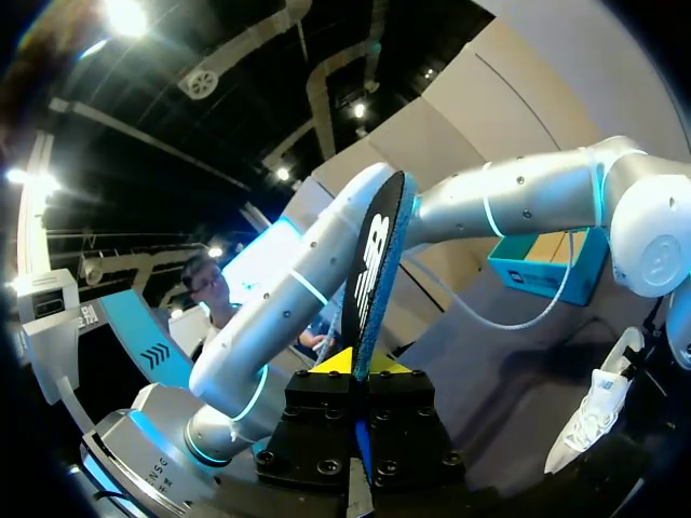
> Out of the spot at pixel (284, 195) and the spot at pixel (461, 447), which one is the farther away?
the spot at pixel (284, 195)
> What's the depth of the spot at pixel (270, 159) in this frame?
around 4.4 m
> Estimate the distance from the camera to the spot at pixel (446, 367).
around 0.7 m
